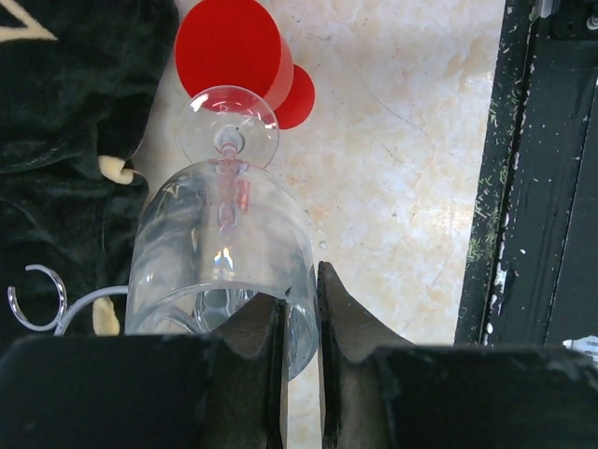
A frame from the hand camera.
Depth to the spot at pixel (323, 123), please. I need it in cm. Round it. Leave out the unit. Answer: 42
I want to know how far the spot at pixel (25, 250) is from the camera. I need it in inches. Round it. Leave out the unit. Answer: 13
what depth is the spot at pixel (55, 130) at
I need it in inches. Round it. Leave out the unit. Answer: 13
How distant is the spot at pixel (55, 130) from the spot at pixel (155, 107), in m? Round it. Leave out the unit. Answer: 0.14
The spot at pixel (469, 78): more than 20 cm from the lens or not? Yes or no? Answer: yes
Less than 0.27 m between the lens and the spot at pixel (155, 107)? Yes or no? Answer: no
